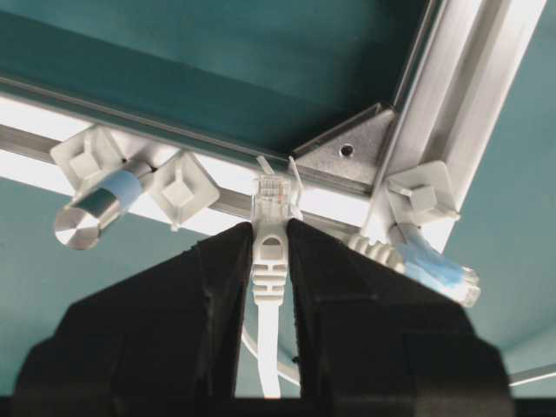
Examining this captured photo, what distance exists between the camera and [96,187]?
163 mm

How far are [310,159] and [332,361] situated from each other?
127 mm

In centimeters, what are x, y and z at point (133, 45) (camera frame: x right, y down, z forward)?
(-5.4, -6.5, 21.4)

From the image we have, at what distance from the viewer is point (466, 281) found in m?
0.16

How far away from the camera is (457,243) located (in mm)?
226

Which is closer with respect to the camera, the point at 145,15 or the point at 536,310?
the point at 145,15

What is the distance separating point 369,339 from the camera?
7.9 centimetres

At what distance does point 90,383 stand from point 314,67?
16.5 cm

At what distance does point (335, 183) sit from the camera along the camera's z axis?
7.69 inches

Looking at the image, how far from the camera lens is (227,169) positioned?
19.7 cm

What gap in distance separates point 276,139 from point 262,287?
7.5 cm

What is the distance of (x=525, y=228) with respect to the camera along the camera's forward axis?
22.3 cm

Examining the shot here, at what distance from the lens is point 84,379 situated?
0.07 metres

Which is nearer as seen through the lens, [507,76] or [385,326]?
[385,326]

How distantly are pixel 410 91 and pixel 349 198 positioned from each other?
0.131ft

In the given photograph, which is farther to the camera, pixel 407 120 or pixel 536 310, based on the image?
pixel 536 310

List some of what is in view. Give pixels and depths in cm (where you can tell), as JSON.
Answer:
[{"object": "cable", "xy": [268, 287]}, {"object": "corner bracket", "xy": [347, 154], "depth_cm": 19.5}, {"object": "clear plug connector", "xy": [272, 196]}]

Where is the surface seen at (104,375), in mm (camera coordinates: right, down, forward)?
(-21, 20, 70)
